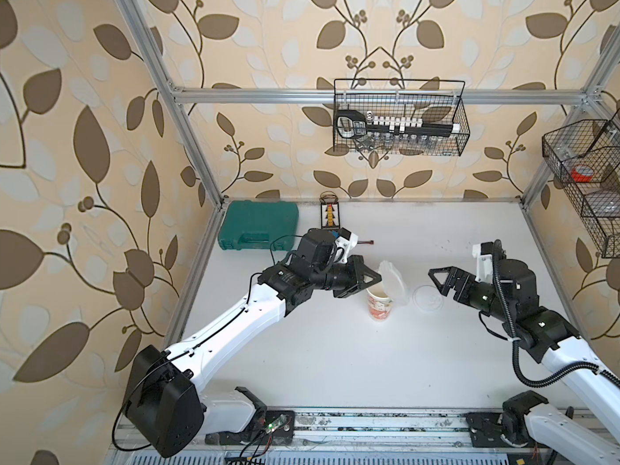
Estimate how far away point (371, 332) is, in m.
0.916
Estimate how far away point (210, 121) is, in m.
1.026
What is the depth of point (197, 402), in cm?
42.4
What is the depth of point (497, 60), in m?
0.879
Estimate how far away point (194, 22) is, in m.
0.818
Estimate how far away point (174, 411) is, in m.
0.397
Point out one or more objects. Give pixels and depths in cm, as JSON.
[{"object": "clear plastic bag in basket", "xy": [603, 201], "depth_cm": 80.6}, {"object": "white black connector strip", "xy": [384, 122], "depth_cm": 83.1}, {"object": "red item in basket", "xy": [578, 177], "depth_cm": 83.2}, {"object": "black handled scissors", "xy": [355, 116], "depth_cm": 81.7}]
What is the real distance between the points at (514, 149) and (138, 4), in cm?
114.5
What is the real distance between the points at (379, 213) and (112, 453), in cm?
99.0
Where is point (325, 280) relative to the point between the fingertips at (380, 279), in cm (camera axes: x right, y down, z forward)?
-11.9, -1.2, -10.4
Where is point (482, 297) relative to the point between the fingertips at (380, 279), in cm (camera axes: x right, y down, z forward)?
20.1, 2.4, -9.1
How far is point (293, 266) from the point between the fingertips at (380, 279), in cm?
22.5
